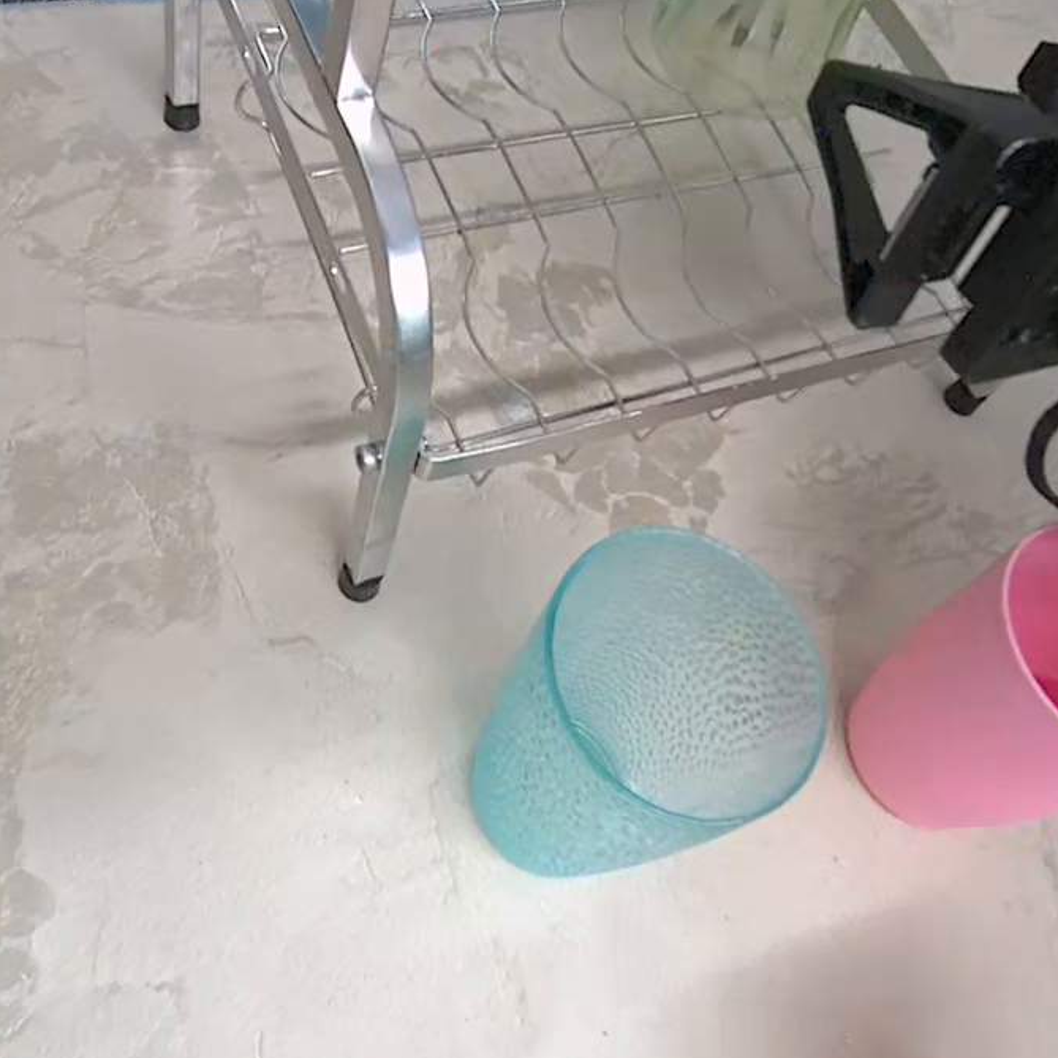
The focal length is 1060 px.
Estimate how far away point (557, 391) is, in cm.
45.8
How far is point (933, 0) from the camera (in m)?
0.63
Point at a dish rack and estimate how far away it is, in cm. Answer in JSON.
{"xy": [571, 233], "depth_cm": 49.6}
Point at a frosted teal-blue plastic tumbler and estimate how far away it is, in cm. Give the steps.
Position in the image: (655, 734)
Opposite edges: (524, 651), (786, 798)
Apparent size = sqrt((786 - 524)**2 + (798 - 651)**2) = 300 px
Physical size ~ 7.5 cm
Depth = focal length * physical size / apparent size = 1060 * 7.5 / 300 = 26.5 cm
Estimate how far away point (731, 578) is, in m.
0.29
